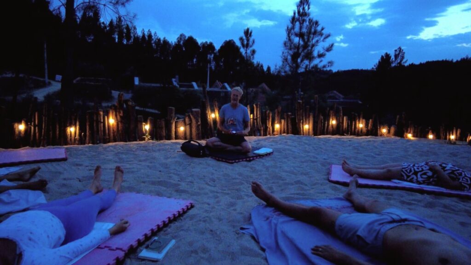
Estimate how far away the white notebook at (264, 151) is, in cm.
520.3
